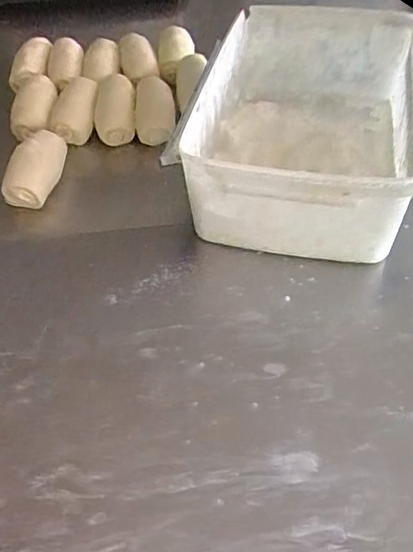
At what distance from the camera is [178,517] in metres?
0.37

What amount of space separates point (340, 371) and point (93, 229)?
13.03 inches

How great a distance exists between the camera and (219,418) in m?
0.42

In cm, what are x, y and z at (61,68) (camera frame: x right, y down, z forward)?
(-22.3, -31.9, 78.8)

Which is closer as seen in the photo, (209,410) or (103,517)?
(103,517)

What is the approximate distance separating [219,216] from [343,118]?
1.017 ft

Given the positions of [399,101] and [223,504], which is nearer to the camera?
[223,504]

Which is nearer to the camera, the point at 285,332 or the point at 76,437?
the point at 76,437

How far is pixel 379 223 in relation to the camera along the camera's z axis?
1.536 ft

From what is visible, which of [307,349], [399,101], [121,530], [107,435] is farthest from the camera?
[399,101]

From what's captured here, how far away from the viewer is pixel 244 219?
498 mm

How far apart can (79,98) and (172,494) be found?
1.899 feet

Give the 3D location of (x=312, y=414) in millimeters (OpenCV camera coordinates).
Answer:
(88, 115, 414)

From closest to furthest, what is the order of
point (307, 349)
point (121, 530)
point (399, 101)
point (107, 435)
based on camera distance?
1. point (121, 530)
2. point (107, 435)
3. point (307, 349)
4. point (399, 101)

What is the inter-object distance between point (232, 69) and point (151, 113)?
119mm

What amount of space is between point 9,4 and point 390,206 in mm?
941

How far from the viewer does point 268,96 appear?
0.77 metres

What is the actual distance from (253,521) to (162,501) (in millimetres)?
69

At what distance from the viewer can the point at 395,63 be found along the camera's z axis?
684 millimetres

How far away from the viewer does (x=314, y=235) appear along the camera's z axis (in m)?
0.49

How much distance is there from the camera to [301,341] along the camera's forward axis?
0.46m

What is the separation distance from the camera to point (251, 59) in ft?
2.37

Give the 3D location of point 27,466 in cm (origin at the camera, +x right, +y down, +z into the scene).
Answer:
(-14.3, 15.2, 39.9)
